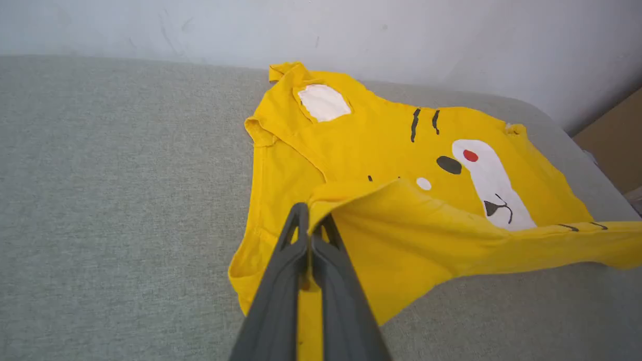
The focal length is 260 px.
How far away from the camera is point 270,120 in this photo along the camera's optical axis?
29.1 cm

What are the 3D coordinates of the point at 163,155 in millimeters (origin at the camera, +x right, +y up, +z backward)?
(-151, 24, -243)

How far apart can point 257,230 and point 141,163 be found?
0.128m

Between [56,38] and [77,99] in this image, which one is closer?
[77,99]

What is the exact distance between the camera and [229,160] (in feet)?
0.842

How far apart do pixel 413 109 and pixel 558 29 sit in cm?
49.7

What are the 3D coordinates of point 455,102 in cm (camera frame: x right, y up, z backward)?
(22.9, 13.4, -43.3)

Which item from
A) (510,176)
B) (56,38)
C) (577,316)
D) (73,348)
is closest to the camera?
(73,348)

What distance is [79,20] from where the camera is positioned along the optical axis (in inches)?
14.87

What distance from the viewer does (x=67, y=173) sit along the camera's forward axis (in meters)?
0.211

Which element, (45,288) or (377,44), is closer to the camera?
(45,288)

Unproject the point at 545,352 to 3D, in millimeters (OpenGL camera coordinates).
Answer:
(208, -161, -232)

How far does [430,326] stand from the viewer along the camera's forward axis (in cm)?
21.9

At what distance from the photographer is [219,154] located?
258mm

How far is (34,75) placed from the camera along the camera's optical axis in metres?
0.274

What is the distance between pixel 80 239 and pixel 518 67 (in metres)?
0.874

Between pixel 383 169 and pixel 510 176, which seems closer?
pixel 383 169

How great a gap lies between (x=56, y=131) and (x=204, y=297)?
22.1cm

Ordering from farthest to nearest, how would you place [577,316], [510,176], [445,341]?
[510,176] → [577,316] → [445,341]

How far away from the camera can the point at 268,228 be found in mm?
216

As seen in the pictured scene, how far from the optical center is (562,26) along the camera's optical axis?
54.3cm

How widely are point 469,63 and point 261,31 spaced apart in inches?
18.93

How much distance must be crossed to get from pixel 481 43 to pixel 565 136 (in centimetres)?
26.1
